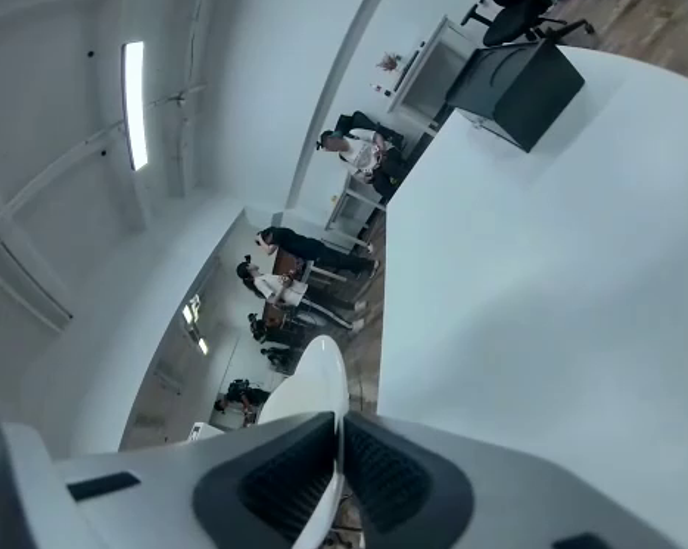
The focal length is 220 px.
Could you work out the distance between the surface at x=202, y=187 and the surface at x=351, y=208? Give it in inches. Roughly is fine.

Around 110in

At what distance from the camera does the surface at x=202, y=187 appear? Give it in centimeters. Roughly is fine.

Around 367cm

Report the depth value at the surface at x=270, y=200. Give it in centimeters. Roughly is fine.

Around 385cm

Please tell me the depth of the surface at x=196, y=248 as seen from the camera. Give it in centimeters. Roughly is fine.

Around 305cm

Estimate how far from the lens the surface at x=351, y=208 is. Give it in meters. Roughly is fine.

Around 3.82m

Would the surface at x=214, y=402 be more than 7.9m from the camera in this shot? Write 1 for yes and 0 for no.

0

